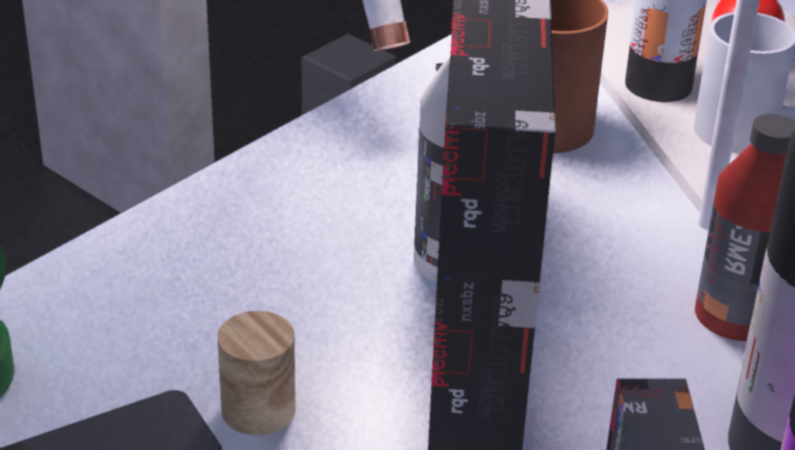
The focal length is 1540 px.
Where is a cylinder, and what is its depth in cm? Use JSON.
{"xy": [257, 372], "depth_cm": 98.3}
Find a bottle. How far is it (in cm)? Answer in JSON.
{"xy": [742, 230], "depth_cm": 105.5}
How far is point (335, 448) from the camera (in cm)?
100.7
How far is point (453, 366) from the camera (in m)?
0.886
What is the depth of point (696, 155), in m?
1.280
